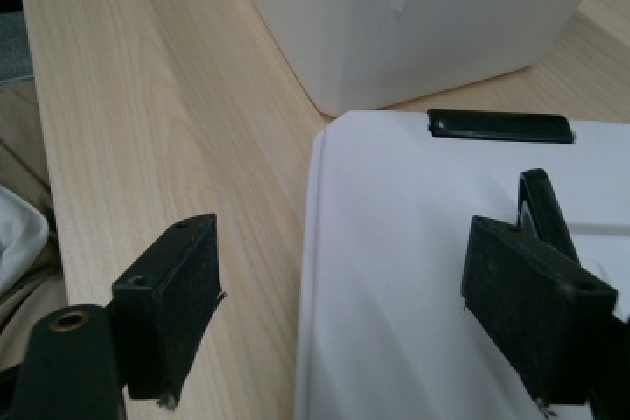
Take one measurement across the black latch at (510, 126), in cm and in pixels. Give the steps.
Physical size ≈ 6.8 cm
Edges: (429, 122), (570, 129)
Apparent size = √((570 - 429)² + (129 - 122)²) = 141 px
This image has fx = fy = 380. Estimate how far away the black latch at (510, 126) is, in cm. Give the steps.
Depth = focal length × physical size / apparent size = 380 × 6.8 / 141 = 18.3 cm
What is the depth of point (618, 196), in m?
0.165
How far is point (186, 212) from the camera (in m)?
0.187
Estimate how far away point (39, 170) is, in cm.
30.4
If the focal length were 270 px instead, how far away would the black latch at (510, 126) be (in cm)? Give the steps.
Depth = focal length × physical size / apparent size = 270 × 6.8 / 141 = 13.0 cm
